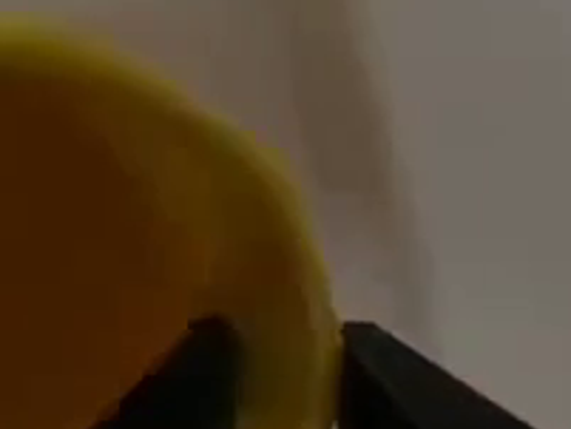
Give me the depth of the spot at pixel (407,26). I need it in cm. It's 17cm away.
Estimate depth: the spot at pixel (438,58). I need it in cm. It's about 17cm away.
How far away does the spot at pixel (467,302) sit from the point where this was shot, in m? That's 0.18m.
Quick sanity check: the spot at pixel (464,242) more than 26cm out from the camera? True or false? false
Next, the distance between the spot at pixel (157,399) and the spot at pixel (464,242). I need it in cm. Somewhere around 11cm.
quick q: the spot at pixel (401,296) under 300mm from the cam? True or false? true
